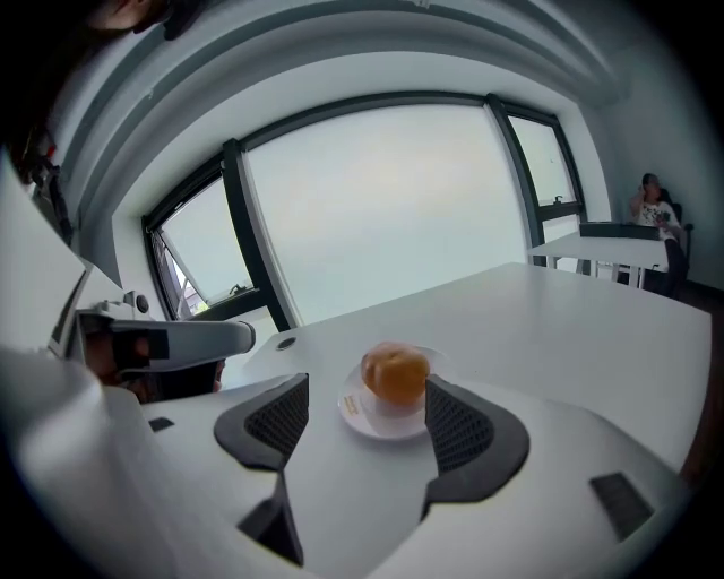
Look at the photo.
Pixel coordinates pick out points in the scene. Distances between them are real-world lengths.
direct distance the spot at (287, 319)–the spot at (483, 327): 829 mm
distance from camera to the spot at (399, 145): 751 mm
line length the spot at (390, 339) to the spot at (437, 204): 824 mm
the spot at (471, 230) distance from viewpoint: 864 mm
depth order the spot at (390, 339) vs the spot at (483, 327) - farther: The spot at (390, 339)
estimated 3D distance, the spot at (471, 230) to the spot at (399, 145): 617 mm
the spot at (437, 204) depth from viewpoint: 828 mm
